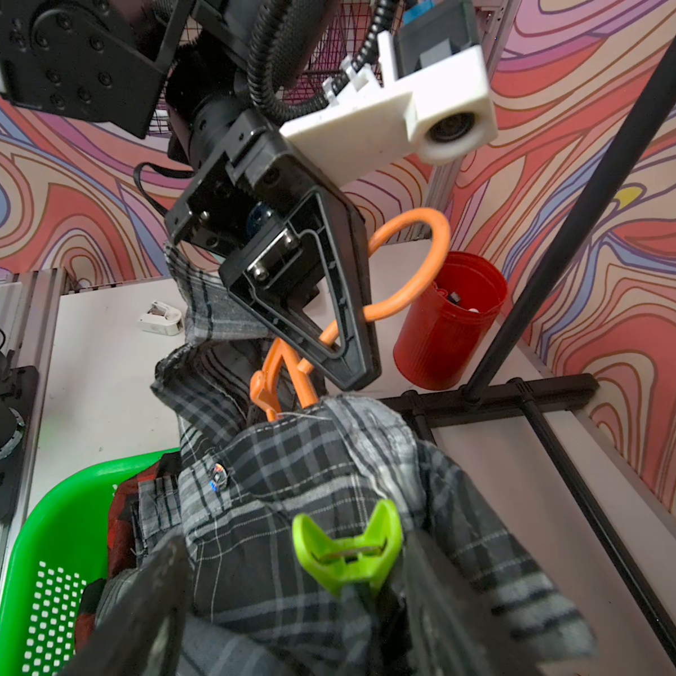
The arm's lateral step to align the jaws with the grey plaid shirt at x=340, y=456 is 1.3 centimeters to the right.
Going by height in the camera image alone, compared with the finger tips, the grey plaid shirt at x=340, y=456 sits higher.
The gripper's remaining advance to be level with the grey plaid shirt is 4.0 centimeters.
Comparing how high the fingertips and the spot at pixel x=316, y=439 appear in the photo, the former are lower.
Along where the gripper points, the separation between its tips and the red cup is 37.4 centimeters.
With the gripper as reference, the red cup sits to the right.
